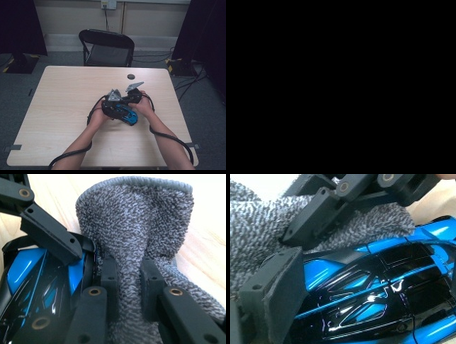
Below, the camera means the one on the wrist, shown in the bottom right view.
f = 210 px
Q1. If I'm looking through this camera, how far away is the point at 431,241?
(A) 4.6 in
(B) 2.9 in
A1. A

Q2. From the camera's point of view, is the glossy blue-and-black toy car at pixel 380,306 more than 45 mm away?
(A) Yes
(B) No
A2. A

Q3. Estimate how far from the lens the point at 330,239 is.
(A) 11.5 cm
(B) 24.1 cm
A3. A

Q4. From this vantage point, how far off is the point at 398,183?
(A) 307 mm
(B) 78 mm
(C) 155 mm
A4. B

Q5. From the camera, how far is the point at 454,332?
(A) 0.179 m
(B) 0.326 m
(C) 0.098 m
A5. C

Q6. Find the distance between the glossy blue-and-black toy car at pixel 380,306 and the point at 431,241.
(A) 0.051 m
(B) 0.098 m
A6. A

